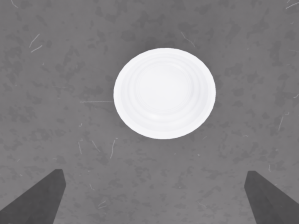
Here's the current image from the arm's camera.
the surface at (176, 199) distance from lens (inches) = 12
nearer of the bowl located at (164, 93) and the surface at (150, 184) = bowl located at (164, 93)
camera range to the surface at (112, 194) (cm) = 29
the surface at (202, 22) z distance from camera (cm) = 19
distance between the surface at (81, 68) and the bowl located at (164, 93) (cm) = 8
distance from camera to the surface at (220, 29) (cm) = 19
